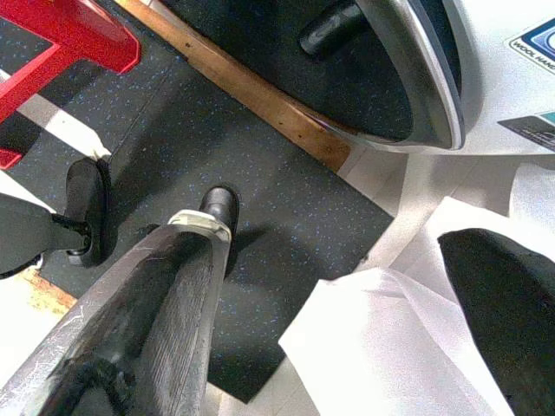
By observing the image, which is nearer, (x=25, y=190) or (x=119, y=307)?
(x=119, y=307)

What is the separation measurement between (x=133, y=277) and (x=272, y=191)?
0.567 m

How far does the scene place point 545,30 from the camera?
135 mm

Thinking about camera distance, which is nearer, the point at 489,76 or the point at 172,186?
the point at 489,76

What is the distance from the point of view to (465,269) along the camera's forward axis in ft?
0.292

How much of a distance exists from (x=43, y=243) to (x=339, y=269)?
474mm

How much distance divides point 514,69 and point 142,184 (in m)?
0.583

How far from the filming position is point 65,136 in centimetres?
60.9

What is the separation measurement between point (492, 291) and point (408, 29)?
109 millimetres

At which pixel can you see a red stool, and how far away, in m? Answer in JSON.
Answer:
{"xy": [69, 34], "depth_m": 0.442}

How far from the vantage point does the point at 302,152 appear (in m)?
0.623

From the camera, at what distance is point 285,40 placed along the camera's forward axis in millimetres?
483

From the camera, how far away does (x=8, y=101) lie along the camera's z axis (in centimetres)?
47.4

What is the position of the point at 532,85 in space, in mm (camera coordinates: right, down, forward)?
(123, -58, 167)

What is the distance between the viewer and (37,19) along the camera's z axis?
0.395 meters

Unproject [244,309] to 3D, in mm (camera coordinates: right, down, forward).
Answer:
(-63, 200, 667)

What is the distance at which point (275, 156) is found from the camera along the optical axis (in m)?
0.623

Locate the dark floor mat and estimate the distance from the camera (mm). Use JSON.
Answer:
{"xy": [259, 198], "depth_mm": 635}

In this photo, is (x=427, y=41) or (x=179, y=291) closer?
(x=179, y=291)
